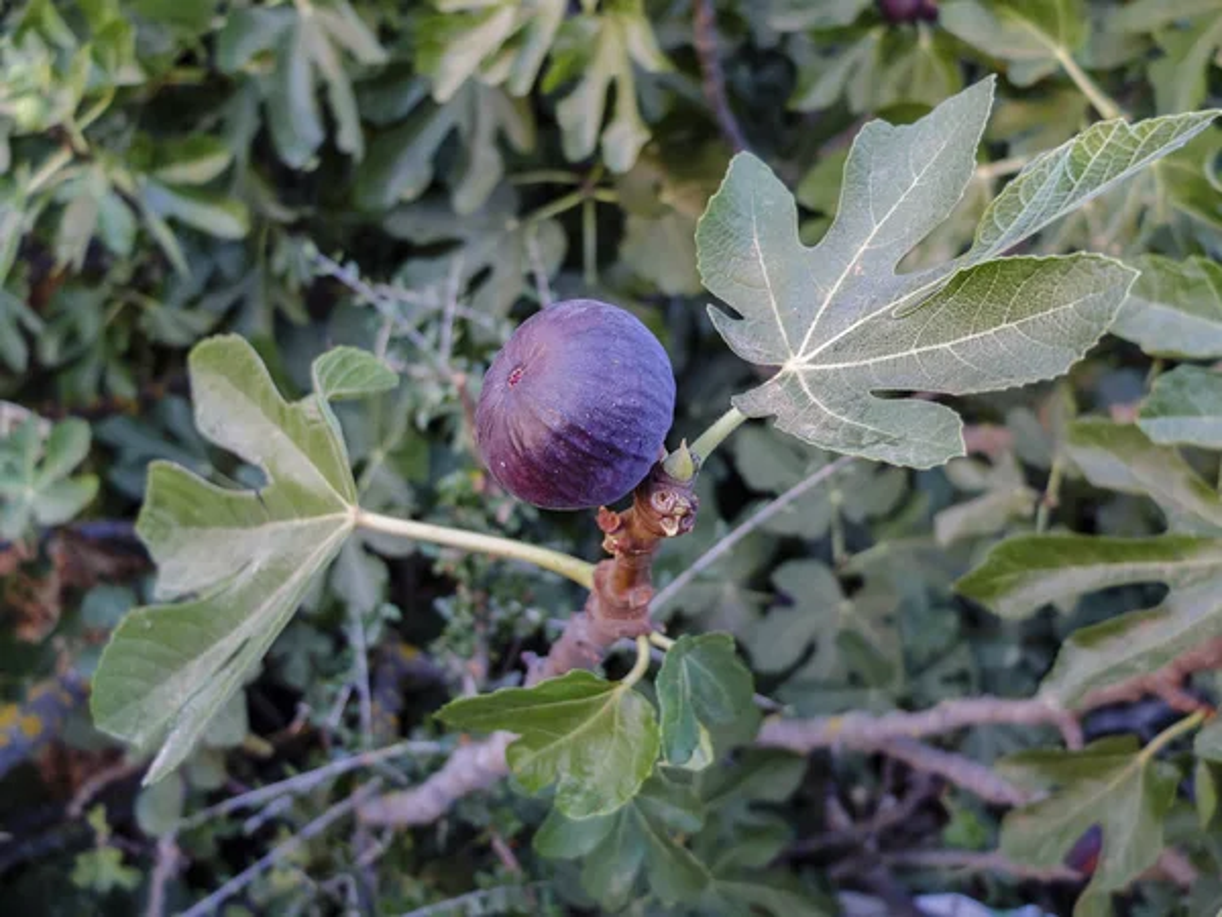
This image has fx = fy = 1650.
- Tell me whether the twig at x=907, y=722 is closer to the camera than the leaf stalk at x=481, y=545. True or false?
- false
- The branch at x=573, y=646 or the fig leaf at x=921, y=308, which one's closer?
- the fig leaf
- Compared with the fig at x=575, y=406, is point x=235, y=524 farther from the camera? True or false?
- true
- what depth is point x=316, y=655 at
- 62.7cm
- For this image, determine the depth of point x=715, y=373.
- 67.0cm
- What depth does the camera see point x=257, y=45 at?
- 58.4cm
